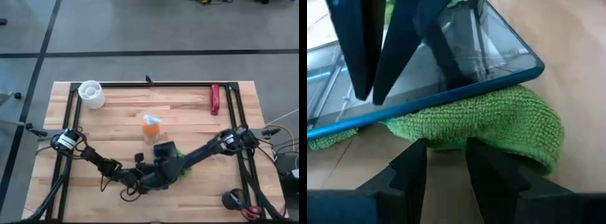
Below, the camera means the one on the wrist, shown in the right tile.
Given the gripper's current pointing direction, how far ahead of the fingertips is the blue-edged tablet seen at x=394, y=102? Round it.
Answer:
about 0.02m
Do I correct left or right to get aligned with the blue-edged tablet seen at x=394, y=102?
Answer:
left
